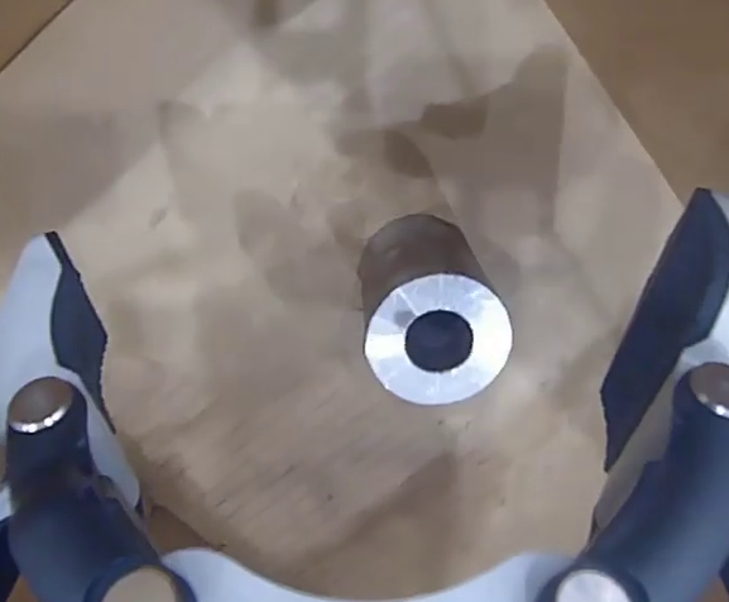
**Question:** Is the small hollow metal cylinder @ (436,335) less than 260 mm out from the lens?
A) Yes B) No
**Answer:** A

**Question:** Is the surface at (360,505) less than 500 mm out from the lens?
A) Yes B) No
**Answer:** A

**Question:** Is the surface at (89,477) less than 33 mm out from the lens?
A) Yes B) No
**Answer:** B

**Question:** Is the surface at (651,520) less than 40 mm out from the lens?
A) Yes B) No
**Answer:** B

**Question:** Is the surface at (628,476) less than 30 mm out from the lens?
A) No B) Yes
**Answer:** A

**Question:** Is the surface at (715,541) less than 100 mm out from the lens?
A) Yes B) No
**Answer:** A

